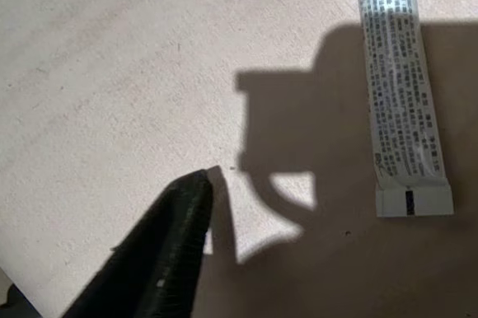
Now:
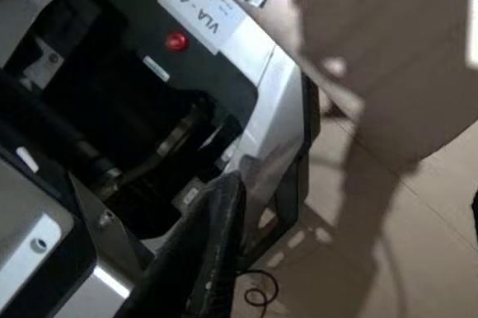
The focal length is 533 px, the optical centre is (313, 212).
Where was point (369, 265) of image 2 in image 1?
out of view
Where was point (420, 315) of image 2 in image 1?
out of view
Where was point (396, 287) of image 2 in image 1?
out of view
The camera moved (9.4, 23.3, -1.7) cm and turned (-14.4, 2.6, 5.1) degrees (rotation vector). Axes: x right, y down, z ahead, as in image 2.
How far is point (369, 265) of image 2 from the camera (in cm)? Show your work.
Same point in image 1: out of view, so can't triangulate
Estimated depth ≈ 99.0 cm
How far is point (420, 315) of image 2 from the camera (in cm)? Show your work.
Same point in image 1: out of view, so can't triangulate
Estimated depth ≈ 101.0 cm
